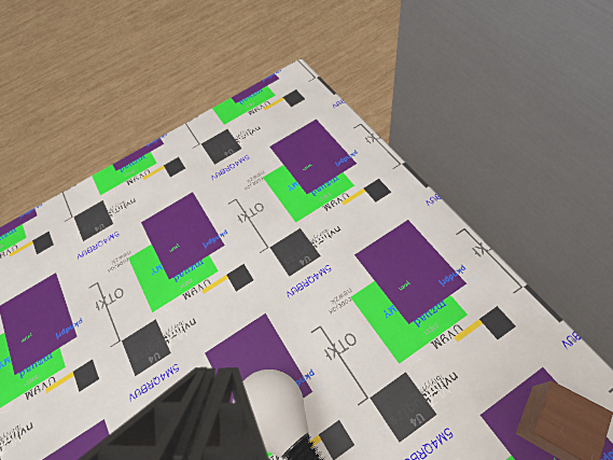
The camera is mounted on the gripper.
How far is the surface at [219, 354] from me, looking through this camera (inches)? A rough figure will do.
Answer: 14in
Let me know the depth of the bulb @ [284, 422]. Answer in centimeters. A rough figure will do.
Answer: 29cm
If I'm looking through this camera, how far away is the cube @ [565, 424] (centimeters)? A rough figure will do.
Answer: 28cm
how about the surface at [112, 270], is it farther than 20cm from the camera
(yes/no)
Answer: yes
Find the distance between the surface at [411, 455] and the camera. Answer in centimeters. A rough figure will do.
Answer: 31cm
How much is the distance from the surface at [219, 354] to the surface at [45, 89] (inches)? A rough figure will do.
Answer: 69in
